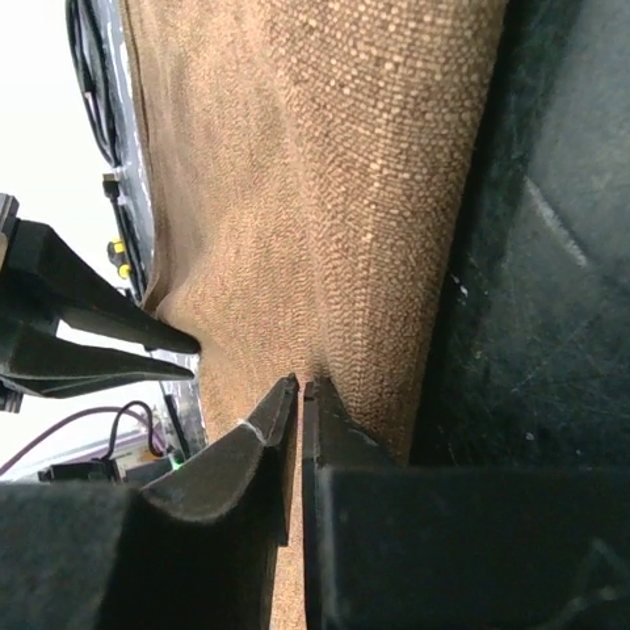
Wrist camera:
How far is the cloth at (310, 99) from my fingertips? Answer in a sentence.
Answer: Measured from the fingertips, the cloth at (310, 99) is 7.5 cm away.
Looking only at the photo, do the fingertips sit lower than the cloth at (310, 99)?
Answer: Yes.
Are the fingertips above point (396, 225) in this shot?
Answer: No.
